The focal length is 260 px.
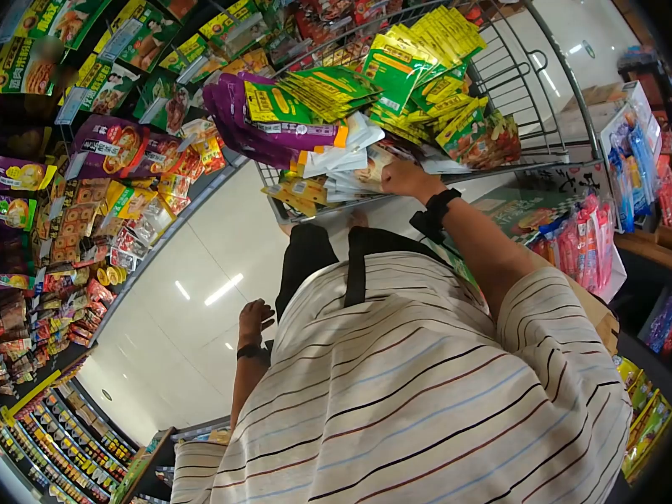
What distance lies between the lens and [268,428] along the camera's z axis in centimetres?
17.1

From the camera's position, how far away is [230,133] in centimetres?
43.0

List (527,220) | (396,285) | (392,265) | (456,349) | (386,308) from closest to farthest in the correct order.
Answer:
(456,349), (386,308), (396,285), (392,265), (527,220)

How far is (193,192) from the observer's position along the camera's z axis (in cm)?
112.6

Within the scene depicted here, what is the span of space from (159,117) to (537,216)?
1210 millimetres

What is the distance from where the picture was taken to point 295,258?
0.846m

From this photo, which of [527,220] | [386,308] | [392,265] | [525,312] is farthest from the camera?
[527,220]

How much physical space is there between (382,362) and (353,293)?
0.147m

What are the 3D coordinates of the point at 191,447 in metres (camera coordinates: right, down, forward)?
(-0.169, 0.239, 0.207)

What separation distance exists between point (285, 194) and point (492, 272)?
0.457 metres

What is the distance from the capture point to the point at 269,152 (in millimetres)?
541

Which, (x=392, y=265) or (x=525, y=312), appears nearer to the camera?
(x=525, y=312)

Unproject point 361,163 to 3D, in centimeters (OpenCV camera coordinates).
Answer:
(6.1, -20.8, 58.1)

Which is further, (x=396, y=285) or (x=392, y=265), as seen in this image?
(x=392, y=265)

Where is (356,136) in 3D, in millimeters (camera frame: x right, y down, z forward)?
(52, -272, 568)

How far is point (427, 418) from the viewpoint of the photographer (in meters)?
0.127

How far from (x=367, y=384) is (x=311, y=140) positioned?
52.3 cm

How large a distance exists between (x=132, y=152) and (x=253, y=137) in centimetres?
44.1

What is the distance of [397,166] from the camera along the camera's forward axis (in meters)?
0.471

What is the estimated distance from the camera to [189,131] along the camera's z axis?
0.746m

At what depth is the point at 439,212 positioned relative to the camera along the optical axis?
15.69 inches

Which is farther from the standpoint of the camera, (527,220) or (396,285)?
(527,220)

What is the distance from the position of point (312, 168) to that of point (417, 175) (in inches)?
11.17
